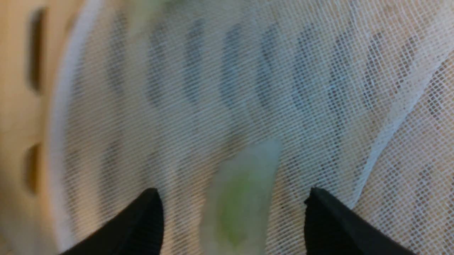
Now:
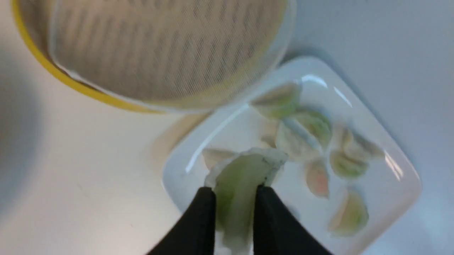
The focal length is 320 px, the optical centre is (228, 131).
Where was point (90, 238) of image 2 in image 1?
out of view
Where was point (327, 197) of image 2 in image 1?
out of view
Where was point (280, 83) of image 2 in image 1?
out of view
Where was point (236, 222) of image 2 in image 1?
moved
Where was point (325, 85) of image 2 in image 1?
out of view
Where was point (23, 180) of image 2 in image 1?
out of view
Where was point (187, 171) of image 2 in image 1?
out of view
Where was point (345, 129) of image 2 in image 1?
out of view
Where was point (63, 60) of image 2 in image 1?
out of view
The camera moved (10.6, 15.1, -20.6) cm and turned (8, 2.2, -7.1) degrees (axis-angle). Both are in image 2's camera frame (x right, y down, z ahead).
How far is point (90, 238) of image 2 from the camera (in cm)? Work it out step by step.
Same point in image 1: out of view, so can't triangulate
Depth ≈ 34.1 cm
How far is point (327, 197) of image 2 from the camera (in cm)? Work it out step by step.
Same point in image 1: out of view, so can't triangulate
Depth ≈ 36.6 cm
